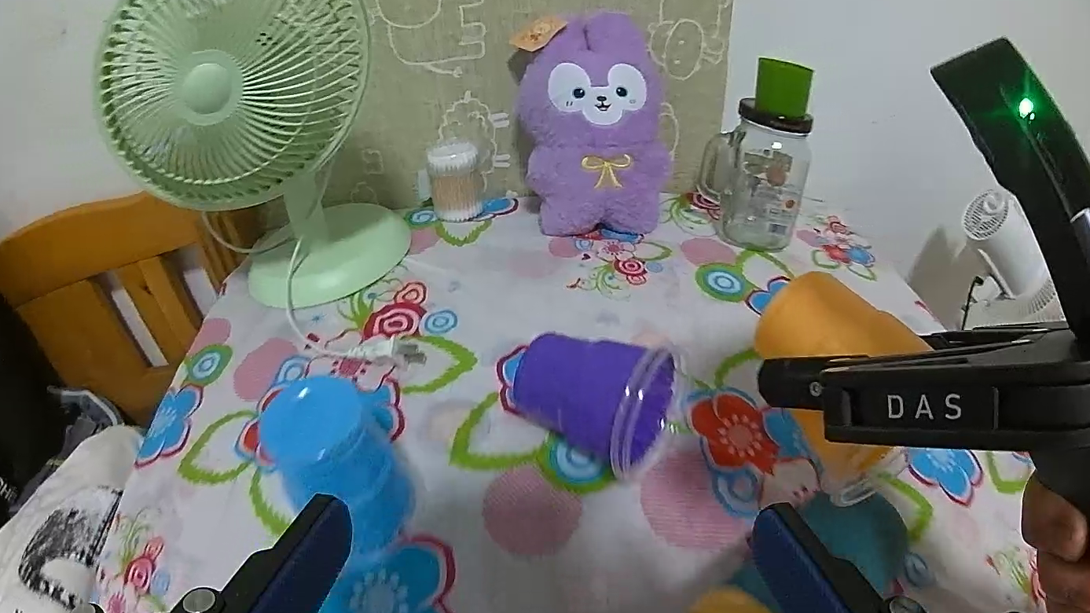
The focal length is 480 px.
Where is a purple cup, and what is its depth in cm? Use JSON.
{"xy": [607, 395], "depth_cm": 22.9}
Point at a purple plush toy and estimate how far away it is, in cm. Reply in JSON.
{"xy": [589, 100], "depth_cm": 38.9}
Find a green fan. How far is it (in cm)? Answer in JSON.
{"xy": [236, 48], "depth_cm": 20.6}
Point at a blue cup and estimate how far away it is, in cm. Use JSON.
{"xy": [323, 438], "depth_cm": 19.0}
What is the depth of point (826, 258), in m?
0.440
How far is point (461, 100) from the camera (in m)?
0.449
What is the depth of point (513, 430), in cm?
29.1
